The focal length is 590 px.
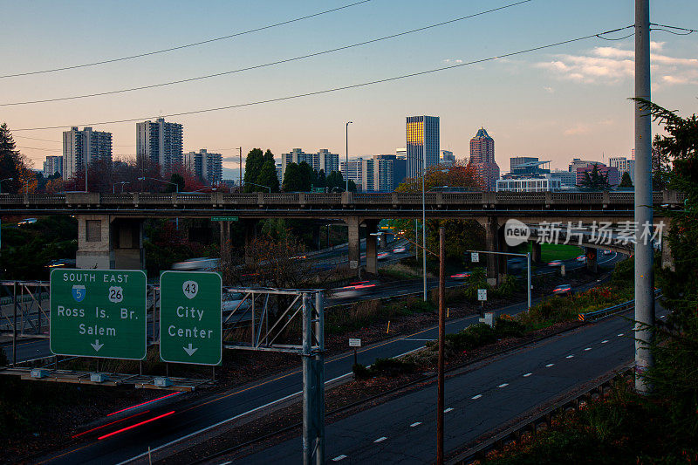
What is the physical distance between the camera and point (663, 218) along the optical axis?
176 ft

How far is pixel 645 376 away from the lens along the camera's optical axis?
47.1ft

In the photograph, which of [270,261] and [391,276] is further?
[391,276]

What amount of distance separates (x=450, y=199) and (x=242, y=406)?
40037mm

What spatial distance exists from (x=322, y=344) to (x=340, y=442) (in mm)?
8583

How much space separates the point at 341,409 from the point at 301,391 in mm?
4258

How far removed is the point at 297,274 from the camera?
133 ft

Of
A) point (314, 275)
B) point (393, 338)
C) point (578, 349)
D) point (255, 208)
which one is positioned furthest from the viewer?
point (255, 208)

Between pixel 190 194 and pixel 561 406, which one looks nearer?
pixel 561 406

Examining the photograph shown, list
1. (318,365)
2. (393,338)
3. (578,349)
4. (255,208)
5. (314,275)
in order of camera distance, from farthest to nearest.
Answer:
1. (255,208)
2. (314,275)
3. (393,338)
4. (578,349)
5. (318,365)

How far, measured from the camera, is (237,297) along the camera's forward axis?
47.5 meters

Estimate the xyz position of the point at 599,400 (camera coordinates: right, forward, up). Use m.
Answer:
(8.98, 21.20, -6.03)

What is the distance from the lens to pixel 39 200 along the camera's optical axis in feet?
259

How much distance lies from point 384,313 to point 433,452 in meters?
28.2

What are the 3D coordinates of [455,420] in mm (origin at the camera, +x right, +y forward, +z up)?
(4414, 24469, -7782)

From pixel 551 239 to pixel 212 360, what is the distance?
206 feet

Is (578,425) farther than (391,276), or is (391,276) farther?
(391,276)

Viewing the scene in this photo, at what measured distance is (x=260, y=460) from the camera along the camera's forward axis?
20.8m

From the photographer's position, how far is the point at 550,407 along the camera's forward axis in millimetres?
23906

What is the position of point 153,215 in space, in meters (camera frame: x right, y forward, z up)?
(-24.99, 75.94, 2.24)

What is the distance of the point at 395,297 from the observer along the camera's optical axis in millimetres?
55281

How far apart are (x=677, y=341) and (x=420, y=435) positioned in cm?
1123

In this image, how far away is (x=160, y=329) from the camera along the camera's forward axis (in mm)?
17453
